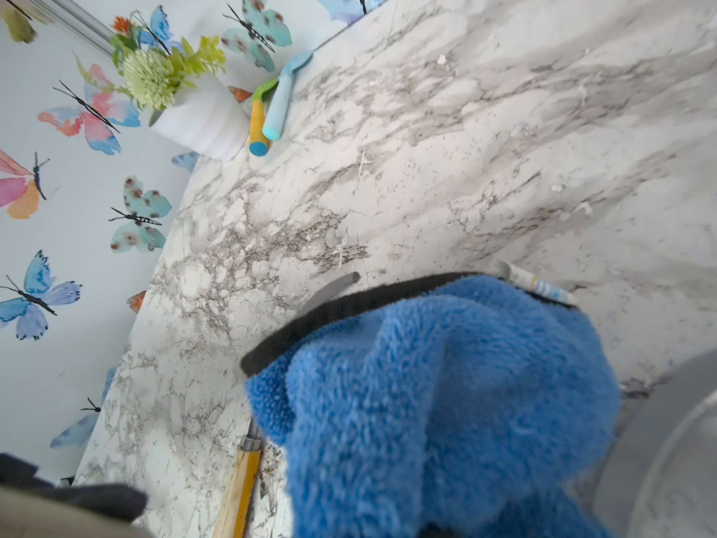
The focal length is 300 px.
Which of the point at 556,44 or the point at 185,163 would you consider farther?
the point at 185,163

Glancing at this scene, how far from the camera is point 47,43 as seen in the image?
0.54m

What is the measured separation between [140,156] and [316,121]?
1.570 feet

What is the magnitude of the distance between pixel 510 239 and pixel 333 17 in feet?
1.50

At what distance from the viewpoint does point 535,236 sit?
0.583 feet

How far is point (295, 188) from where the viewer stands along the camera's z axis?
14.60 inches

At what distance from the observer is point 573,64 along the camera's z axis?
7.74 inches

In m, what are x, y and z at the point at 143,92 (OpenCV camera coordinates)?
(-0.282, -0.217, 0.400)

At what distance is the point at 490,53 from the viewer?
0.801 feet

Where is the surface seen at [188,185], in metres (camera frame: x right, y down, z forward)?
(-0.360, -0.165, 0.646)

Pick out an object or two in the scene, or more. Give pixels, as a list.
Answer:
- fluffy blue rag [444, 396]

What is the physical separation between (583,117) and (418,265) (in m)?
0.13

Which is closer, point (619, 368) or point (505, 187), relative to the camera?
point (619, 368)

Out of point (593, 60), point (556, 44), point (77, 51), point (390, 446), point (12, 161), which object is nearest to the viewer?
point (390, 446)

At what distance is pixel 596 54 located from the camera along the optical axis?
189 millimetres

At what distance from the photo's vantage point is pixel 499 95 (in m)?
0.23

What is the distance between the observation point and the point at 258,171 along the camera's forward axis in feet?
1.48

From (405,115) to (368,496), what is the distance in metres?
0.30
